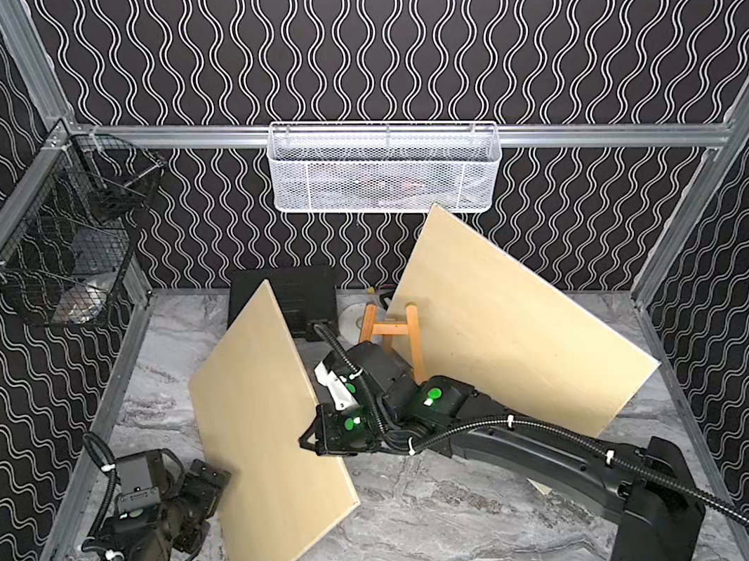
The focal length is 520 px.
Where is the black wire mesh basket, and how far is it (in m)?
(71, 249), 0.928 m
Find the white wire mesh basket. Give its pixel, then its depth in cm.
(355, 165), 61.2 cm
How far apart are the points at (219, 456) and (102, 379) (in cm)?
36.1
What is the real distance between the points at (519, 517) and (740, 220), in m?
0.667
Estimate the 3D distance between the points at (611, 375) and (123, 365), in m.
0.971
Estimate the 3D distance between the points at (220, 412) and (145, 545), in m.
0.426
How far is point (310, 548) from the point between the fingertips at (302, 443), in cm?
14.6
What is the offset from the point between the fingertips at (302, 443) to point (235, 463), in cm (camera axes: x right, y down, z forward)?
-12.8, 5.6, 12.1
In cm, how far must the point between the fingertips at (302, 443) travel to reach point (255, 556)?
20.8
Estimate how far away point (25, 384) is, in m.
0.852
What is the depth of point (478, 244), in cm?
86.6
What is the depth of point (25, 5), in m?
0.801
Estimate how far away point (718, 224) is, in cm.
100.7
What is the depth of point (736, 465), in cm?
94.8
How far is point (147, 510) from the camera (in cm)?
63.9
